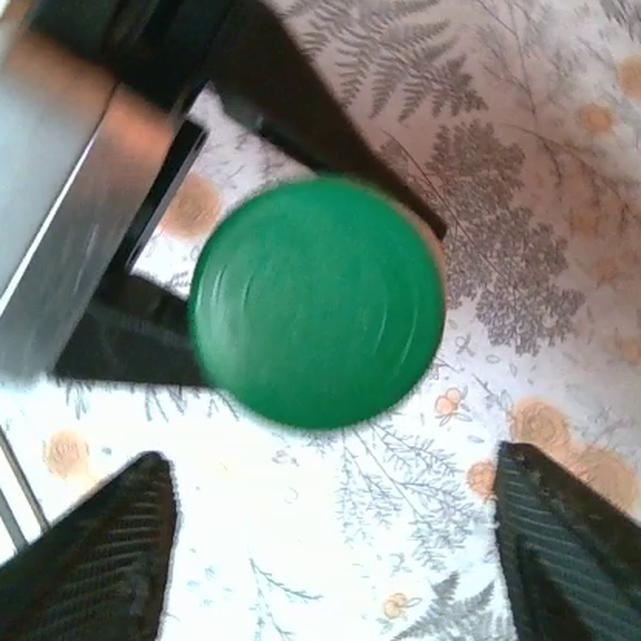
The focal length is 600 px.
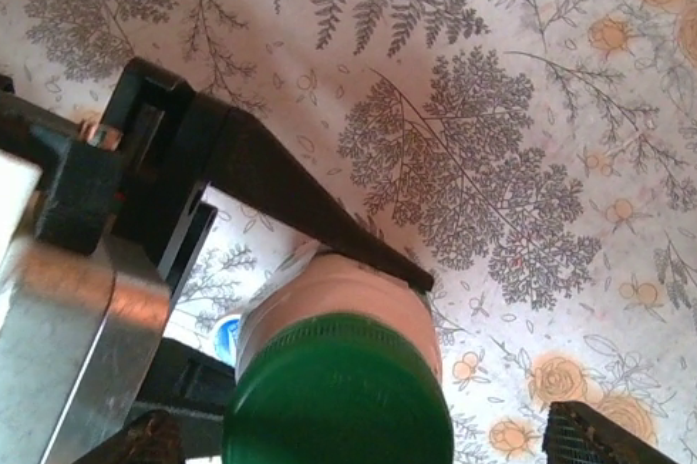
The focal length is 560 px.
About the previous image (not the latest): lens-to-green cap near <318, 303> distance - 0.085 meters
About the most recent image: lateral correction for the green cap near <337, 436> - Left by 0.005 meters
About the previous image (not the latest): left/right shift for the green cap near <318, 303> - Left by 0.003 meters
